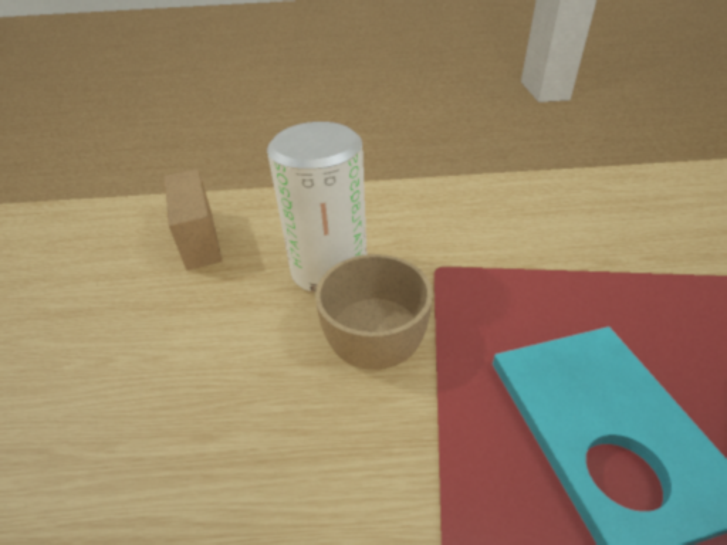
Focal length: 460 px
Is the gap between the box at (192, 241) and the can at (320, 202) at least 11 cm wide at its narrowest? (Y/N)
N
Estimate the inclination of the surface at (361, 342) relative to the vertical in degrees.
1
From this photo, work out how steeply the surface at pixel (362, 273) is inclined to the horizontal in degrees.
87
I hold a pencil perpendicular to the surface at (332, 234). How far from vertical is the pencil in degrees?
90
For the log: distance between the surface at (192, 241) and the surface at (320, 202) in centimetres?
14
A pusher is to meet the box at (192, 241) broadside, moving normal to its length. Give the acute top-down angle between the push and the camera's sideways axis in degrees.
19
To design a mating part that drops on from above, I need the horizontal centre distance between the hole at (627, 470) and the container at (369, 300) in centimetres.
18
